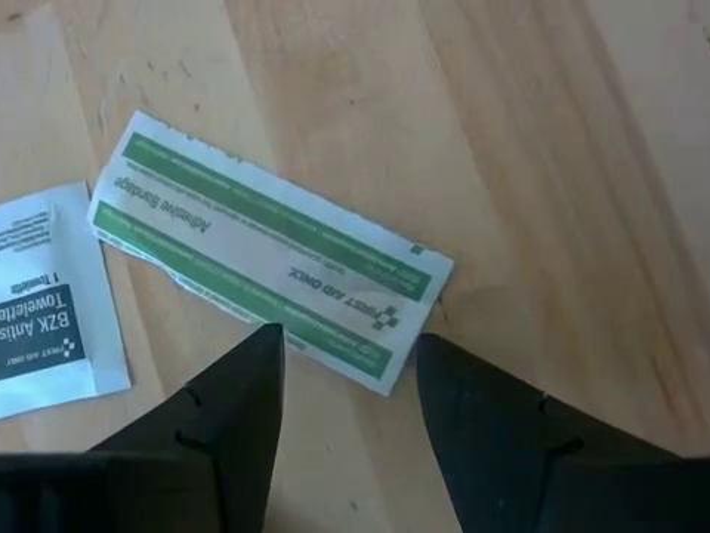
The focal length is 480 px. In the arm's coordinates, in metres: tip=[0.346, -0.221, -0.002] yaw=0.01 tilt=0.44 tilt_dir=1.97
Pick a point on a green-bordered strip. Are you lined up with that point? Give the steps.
Green-bordered strip: at (249, 295)
Spot straight below the gripper: (348, 354)
Offset right in the picture ~ -0.021 m
Offset up in the picture ~ 0.013 m
Picture right, in the arm's axes = (cos(yaw), sin(yaw)) = (cos(0.01), sin(0.01)) = (1.000, 0.010)
Picture up, in the arm's axes = (-sin(yaw), cos(yaw)) = (-0.010, 1.000)
Move = offset right * picture right + offset up * picture up = -0.021 * (1.000, 0.010) + 0.013 * (-0.010, 1.000) = (-0.021, 0.013) m
Target = tip + move = (0.346, -0.221) + (-0.021, 0.013) = (0.325, -0.208) m
Length of the move = sqrt((-0.021)**2 + 0.013**2) = 0.025 m
Lined up (within 0.02 m)? 0.025 >= 0.02, so no
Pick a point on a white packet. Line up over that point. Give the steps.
White packet: at (36, 342)
Spot straight below the gripper: (348, 354)
Offset right in the picture ~ -0.075 m
Offset up in the picture ~ 0.002 m
Picture right, in the arm's axes = (cos(yaw), sin(yaw)) = (cos(0.01), sin(0.01)) = (1.000, 0.010)
Picture up, in the arm's axes = (-sin(yaw), cos(yaw)) = (-0.010, 1.000)
Move = offset right * picture right + offset up * picture up = -0.075 * (1.000, 0.010) + 0.002 * (-0.010, 1.000) = (-0.075, 0.001) m
Target = tip + move = (0.346, -0.221) + (-0.075, 0.001) = (0.271, -0.220) m
Length of the move = sqrt((-0.075)**2 + 0.001**2) = 0.075 m
Lined up already (within 0.02 m)? 0.075 >= 0.02, so no
